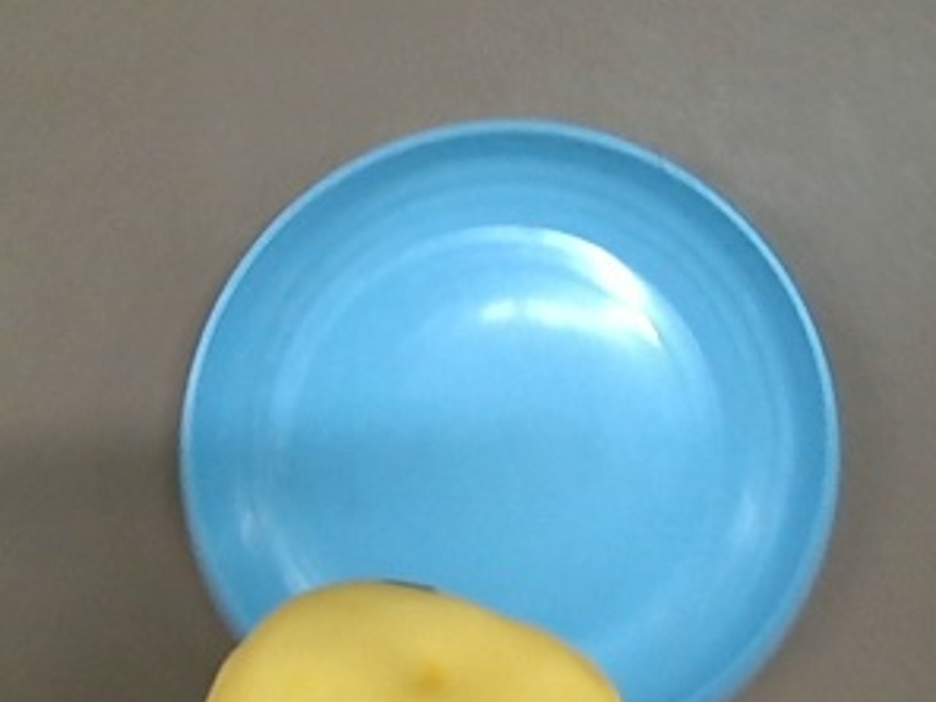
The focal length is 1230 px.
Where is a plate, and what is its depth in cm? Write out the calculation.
Pixel: (513, 371)
Opposite edges: (209, 318), (832, 507)
Apparent size = √((832 − 209)² + (507 − 318)²) = 651 px
True size ≈ 19.6 cm
Distance from the camera = focal length × true size / apparent size = 1230 × 19.6 / 651 = 37.0 cm
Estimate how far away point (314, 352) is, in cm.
37.9
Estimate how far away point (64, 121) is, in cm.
38.0
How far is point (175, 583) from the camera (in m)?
0.40
